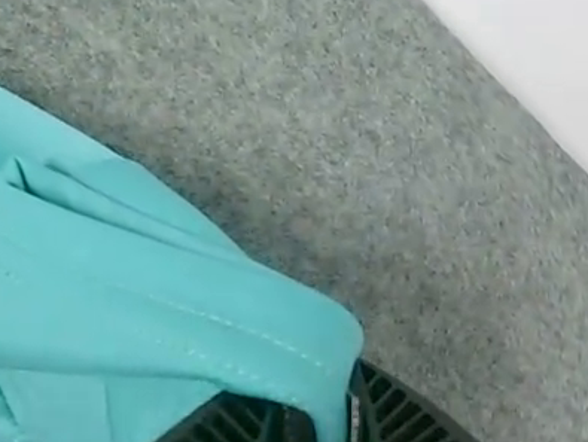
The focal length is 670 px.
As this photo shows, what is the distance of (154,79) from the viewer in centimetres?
34.8

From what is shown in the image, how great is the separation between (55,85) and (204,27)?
0.081 metres

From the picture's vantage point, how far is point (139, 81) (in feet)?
1.132

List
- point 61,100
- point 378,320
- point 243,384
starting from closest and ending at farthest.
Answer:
point 243,384 < point 61,100 < point 378,320

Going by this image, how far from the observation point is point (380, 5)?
407mm

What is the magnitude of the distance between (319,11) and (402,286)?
0.163m

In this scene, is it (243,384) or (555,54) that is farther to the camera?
(555,54)

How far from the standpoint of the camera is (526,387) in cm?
39.1

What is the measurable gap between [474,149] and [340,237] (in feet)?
0.364

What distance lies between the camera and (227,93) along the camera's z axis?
360 millimetres

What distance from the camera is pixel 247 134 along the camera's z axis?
1.180 ft

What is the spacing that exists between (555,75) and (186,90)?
0.733 ft

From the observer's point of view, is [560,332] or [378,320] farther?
[560,332]

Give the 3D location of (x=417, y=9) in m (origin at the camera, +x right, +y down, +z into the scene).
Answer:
(0.076, -0.130, 0.416)

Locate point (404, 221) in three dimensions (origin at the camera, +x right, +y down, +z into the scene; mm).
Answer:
(63, 0, 383)

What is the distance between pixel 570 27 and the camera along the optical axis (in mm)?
379

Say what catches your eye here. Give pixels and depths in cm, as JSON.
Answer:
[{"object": "teal shirt", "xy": [78, 310], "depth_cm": 13.0}]

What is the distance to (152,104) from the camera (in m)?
0.345
